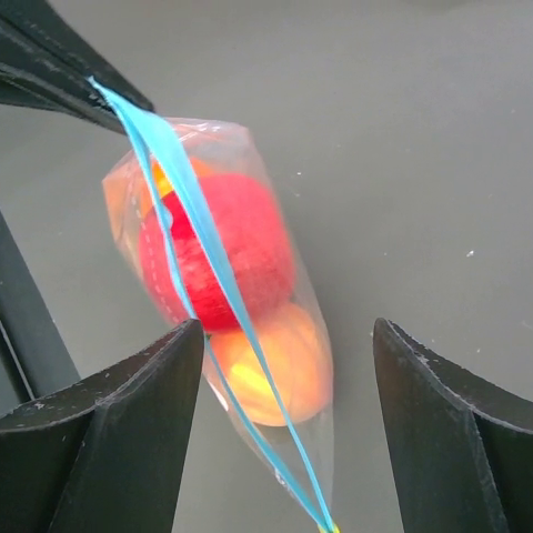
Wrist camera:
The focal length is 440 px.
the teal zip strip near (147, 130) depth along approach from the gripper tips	1.8in
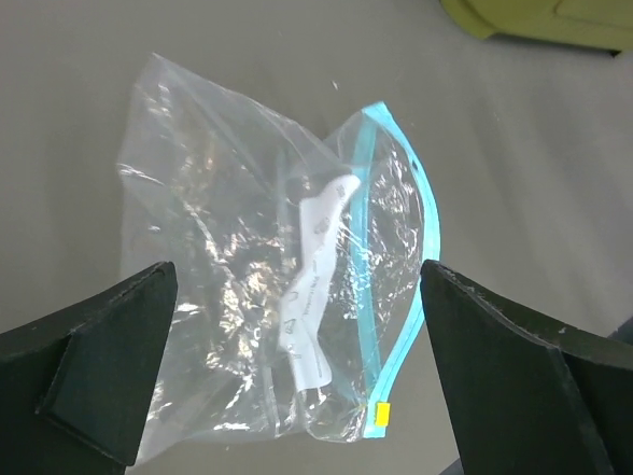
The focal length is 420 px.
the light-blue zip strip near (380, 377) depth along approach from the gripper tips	0.4in
